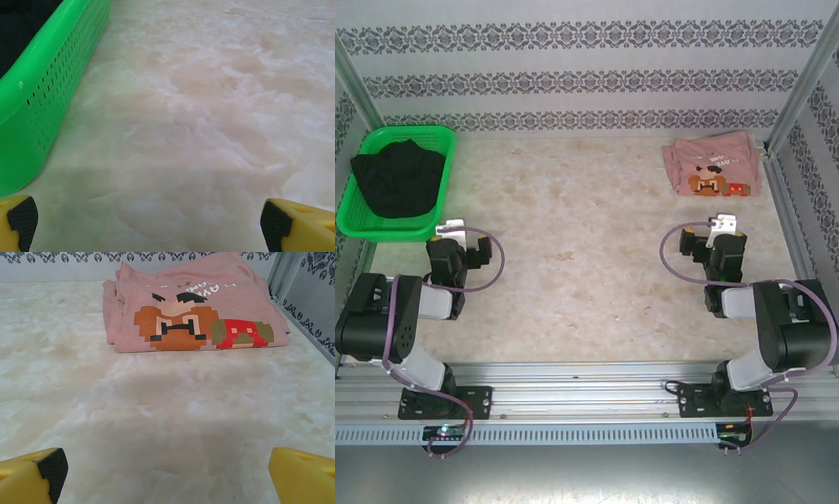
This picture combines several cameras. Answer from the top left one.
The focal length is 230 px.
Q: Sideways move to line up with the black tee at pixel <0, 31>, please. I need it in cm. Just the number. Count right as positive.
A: -13.5
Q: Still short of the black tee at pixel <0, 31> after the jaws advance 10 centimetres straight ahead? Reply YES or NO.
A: YES
